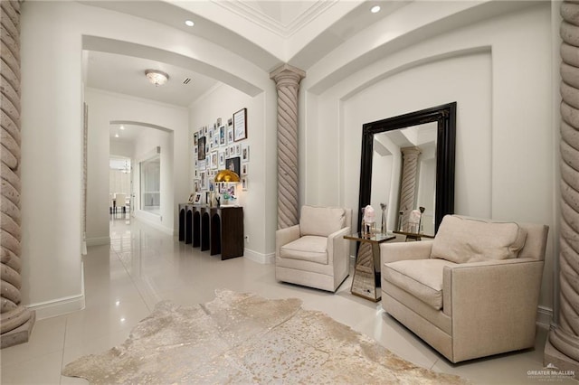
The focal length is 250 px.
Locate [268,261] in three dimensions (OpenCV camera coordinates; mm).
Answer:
(-332, 1079, 3838)

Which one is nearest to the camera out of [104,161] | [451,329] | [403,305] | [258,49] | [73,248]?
[451,329]

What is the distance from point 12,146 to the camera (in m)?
1.91

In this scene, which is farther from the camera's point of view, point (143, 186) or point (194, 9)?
point (143, 186)

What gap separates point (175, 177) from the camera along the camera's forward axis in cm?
618

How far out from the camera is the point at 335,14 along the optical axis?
2883 mm

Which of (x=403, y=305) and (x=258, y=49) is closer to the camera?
(x=403, y=305)

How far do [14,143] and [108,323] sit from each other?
1.63 meters

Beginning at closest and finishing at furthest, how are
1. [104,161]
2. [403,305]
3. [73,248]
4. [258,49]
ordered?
[403,305] → [73,248] → [258,49] → [104,161]

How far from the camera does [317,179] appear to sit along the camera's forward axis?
3945 millimetres

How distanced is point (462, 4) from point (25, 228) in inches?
172

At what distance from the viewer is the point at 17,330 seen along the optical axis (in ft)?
5.93

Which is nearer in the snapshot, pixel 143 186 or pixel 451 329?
pixel 451 329

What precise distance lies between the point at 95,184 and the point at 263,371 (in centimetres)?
567

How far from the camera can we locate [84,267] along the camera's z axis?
359cm

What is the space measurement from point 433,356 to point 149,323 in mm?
2162

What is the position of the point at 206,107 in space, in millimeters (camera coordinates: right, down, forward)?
(-1873, -1914, 5566)

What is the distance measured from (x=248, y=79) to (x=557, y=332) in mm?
4064

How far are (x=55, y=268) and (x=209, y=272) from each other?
1.58 metres

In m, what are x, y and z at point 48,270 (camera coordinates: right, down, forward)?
(-2.16, 0.70, 2.20)

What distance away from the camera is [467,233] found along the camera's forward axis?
201cm

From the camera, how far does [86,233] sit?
512cm

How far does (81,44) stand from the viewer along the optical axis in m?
2.41
